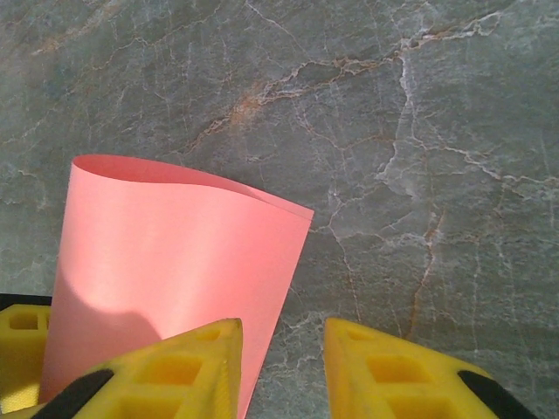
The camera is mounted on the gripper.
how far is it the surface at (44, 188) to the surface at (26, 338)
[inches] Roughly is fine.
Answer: ~4 in
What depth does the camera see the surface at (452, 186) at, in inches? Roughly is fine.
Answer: ~4 in
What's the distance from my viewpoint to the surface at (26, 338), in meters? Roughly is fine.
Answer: ~0.13 m
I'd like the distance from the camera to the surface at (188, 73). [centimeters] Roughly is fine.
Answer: ~15 cm
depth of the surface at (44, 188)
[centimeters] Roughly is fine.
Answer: ~21 cm
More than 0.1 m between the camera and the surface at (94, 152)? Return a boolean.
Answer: true
